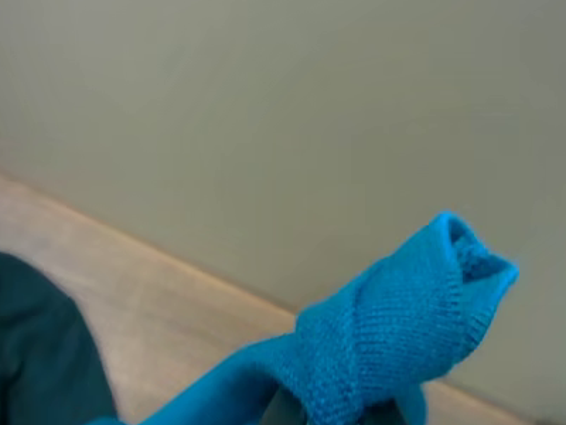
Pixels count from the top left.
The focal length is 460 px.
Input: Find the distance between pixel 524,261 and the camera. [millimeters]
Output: 508 mm
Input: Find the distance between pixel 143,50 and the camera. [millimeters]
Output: 477 mm
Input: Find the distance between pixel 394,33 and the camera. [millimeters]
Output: 394 mm
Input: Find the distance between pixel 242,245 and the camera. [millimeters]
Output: 617 mm
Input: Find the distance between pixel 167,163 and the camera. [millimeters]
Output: 563 mm
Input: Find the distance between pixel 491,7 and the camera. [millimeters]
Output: 358 mm
